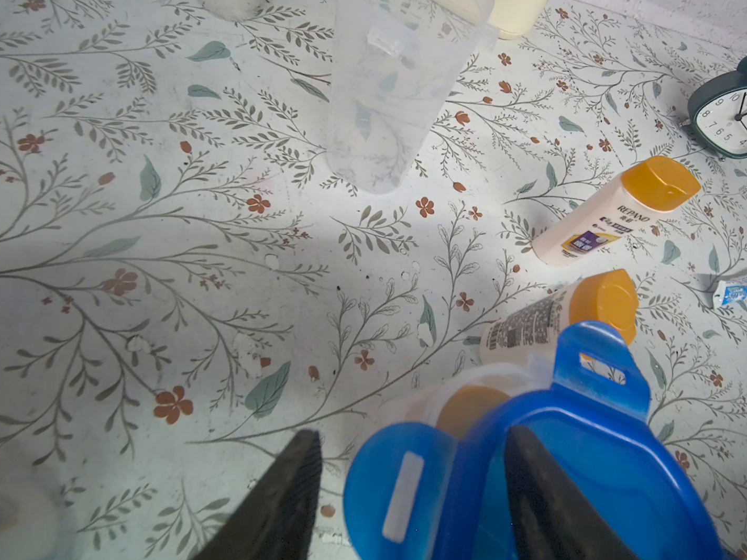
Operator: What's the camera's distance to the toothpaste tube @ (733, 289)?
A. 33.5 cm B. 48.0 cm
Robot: A. 33.5 cm
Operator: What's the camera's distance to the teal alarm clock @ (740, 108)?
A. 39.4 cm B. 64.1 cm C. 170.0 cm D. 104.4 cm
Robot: A. 39.4 cm
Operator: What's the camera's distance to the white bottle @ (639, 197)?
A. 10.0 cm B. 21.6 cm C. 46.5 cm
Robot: B. 21.6 cm
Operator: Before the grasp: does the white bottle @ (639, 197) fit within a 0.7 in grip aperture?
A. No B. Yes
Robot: A. No
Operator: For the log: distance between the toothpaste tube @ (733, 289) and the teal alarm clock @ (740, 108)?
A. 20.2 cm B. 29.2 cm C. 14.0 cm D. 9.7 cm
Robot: A. 20.2 cm
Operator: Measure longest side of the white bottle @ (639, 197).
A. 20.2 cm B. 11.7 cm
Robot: B. 11.7 cm
